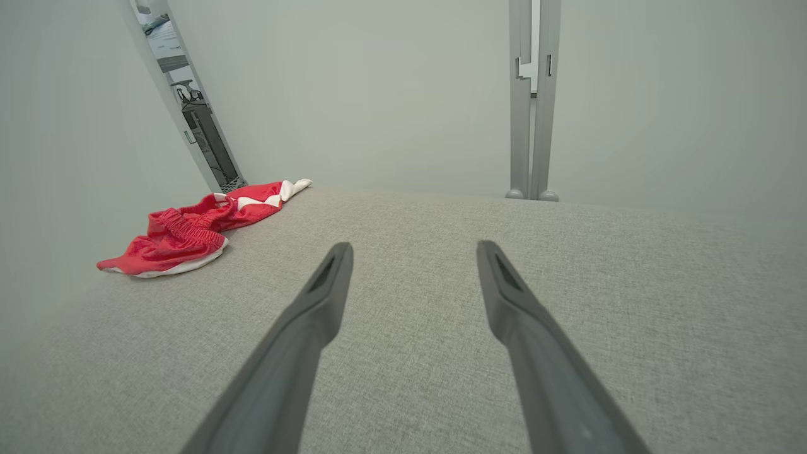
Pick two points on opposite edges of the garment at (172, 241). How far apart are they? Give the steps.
True span ≈ 28.5 cm
Opposite edges: (97, 266), (282, 205)
Span in pixels = sqrt((282 - 97)^2 + (266 - 205)^2) = 195 px
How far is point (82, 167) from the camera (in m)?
0.67
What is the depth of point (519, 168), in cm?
66.9
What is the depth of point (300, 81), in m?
0.82
